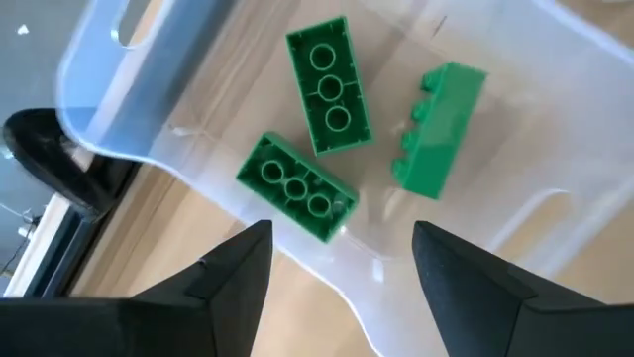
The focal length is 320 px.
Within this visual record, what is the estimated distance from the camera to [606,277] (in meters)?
0.190

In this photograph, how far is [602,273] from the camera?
7.49 inches

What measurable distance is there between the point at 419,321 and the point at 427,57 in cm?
16.7

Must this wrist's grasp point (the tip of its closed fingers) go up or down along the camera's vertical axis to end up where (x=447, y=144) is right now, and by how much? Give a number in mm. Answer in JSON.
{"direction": "up", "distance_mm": 37}

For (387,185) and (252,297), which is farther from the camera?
(387,185)

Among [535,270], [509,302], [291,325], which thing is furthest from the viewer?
[291,325]

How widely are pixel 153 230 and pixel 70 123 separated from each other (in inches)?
4.48

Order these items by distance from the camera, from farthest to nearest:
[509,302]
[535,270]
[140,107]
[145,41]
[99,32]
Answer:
[535,270] > [140,107] > [145,41] > [99,32] > [509,302]

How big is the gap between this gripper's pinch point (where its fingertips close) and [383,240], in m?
0.101

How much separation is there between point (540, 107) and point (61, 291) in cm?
34.2

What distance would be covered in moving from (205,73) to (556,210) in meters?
0.226

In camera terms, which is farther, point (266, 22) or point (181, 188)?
point (181, 188)

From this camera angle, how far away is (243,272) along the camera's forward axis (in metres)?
0.073

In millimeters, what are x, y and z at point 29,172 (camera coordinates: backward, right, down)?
(-184, -168, -6)

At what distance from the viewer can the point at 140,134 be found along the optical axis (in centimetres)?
18.8

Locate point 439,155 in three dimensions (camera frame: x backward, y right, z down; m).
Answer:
(-0.157, 0.059, -0.013)

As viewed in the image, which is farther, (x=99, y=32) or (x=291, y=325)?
(x=291, y=325)

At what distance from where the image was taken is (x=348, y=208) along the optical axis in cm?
17.9

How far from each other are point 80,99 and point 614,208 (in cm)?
27.9

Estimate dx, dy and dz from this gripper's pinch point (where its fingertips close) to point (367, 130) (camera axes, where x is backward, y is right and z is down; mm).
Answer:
(-60, 15, -46)

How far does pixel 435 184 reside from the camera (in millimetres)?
160

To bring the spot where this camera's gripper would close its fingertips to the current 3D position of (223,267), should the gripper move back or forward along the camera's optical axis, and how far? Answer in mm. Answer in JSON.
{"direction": "back", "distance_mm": 39}

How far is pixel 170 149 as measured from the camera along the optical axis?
0.211 meters

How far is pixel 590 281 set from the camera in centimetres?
19.2

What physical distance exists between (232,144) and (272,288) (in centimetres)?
10.2

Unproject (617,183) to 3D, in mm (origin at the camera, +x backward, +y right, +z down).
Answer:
(-180, 169, 1)

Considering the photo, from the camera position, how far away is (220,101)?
200 millimetres
